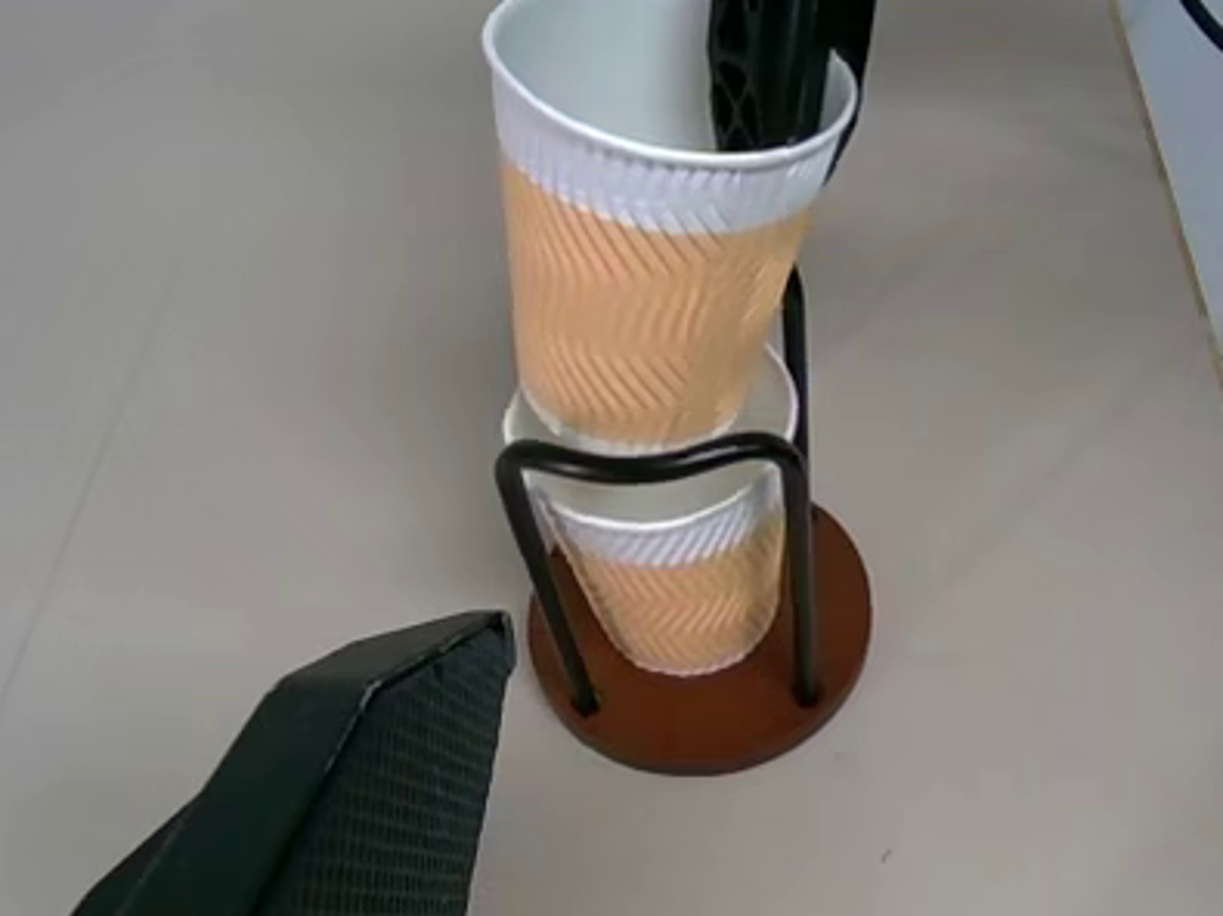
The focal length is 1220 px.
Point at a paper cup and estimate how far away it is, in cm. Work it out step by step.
Position in the image: (651, 239)
Opposite edges: (509, 223), (820, 190)
Size in the image = √((820 − 509)² + (223 − 190)²) = 313 px
Real size ≈ 6.3 cm
Distance from the camera = focal length × real size / size in the image = 1220 × 6.3 / 313 = 24.6 cm
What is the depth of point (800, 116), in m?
0.247
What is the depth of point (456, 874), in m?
0.091
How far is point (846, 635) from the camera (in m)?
0.359
